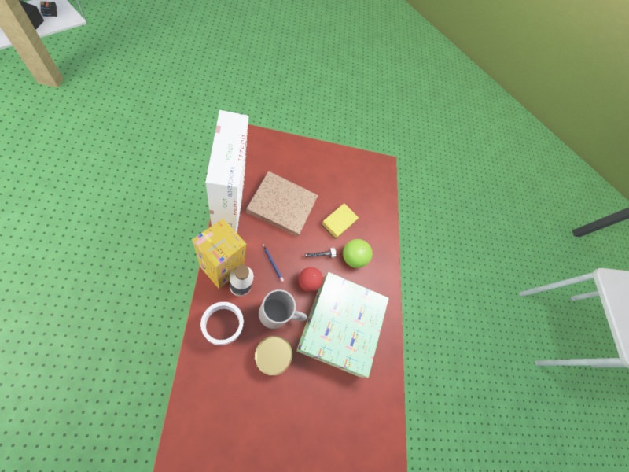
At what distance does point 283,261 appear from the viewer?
0.86 m

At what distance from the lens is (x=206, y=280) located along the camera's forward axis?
0.79 meters

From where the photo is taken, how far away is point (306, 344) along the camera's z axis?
0.73m

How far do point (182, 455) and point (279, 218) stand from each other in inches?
22.29

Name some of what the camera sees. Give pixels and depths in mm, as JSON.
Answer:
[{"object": "box", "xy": [227, 168], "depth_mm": 607}, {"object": "mug", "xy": [278, 309], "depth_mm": 802}]

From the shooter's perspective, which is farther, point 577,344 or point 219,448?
point 577,344

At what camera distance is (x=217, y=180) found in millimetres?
593

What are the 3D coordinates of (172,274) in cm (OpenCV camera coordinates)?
(-65.7, 17.7, 148.8)

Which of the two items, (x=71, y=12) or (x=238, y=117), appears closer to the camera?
(x=238, y=117)

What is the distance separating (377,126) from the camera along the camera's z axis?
2144 mm

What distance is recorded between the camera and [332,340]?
2.466 ft

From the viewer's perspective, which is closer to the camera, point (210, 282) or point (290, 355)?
point (290, 355)

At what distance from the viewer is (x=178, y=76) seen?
1.91m

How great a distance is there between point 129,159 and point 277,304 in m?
1.33

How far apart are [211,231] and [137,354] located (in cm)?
100.8

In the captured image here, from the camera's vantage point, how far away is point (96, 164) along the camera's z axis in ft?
5.24

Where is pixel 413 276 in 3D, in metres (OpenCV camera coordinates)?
(0.547, 0.224, 1.781)

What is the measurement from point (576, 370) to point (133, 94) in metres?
2.93
